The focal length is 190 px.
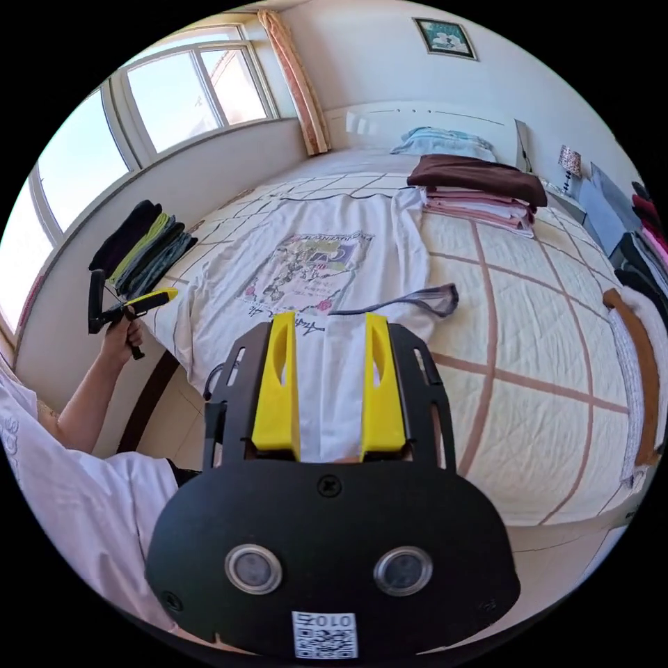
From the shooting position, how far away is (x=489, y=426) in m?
0.15

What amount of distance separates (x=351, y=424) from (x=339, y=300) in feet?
0.53

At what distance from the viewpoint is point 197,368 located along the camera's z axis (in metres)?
0.33

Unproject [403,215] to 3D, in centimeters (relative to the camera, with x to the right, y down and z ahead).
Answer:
(16.1, -29.6, 38.5)

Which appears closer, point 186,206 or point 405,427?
point 405,427

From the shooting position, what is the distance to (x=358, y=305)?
254 mm

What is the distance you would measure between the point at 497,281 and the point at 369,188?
556 mm

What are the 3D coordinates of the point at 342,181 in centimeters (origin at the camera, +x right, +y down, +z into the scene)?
(3.1, -66.8, 65.5)

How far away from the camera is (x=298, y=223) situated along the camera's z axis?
0.45 meters

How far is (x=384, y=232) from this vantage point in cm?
34.1

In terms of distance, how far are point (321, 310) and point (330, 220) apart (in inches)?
11.88

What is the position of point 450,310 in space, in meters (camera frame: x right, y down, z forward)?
(0.140, -0.038, 0.210)

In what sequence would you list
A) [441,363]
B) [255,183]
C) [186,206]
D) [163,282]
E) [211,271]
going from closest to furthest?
[441,363] < [211,271] < [163,282] < [186,206] < [255,183]

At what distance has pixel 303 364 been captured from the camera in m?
0.23

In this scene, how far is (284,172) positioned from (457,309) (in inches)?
65.22

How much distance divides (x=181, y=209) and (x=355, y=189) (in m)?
1.06

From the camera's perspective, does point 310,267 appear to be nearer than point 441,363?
No

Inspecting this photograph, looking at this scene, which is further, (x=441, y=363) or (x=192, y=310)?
(x=192, y=310)

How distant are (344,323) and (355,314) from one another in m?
0.02

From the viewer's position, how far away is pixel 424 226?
1.150ft

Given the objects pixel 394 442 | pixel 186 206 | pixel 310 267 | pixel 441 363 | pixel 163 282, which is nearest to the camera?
pixel 394 442

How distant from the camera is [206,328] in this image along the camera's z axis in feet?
1.05

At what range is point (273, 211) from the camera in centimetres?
57.5
